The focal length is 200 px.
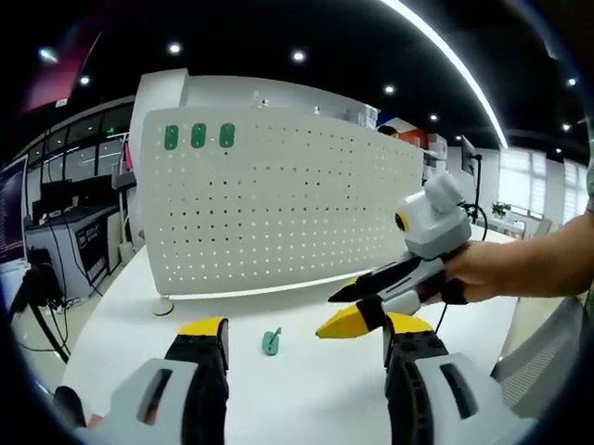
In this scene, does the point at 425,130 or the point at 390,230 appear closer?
the point at 390,230

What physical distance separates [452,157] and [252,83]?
5.36 metres

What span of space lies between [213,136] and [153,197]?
0.15 m

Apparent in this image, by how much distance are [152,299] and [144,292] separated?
4.3cm

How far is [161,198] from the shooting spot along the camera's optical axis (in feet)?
0.91

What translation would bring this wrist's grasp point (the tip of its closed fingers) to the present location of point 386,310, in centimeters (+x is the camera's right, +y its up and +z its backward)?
(6.6, -1.3, -0.4)

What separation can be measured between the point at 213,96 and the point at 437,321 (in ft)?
10.16

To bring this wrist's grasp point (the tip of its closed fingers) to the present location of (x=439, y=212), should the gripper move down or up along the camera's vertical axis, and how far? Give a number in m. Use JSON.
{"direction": "up", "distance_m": 0.063}

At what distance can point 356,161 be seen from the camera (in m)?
0.41

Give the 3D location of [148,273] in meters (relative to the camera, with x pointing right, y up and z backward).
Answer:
(-0.410, -0.126, -0.392)

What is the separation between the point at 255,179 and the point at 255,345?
0.915 ft

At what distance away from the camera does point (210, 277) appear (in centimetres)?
34.7

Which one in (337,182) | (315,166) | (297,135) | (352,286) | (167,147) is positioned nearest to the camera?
(352,286)

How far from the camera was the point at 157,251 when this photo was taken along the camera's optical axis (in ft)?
0.96

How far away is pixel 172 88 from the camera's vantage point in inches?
63.71

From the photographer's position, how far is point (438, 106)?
8.853 ft

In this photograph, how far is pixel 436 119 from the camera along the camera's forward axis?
10.446 ft

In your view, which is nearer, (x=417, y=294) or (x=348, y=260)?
(x=417, y=294)

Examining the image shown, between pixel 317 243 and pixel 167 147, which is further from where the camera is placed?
pixel 317 243

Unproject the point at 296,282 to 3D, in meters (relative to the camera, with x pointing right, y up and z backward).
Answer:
(-0.013, -0.125, -0.427)

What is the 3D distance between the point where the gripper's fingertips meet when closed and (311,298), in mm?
284

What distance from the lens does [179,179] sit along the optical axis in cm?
28.3

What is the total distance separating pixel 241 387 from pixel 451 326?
0.38m

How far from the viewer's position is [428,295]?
0.14 meters

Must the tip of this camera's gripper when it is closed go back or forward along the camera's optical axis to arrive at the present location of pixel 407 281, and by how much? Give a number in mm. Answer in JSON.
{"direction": "forward", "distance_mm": 23}

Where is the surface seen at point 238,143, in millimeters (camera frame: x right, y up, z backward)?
(-110, 146, -309)

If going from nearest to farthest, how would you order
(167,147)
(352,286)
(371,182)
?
1. (352,286)
2. (167,147)
3. (371,182)
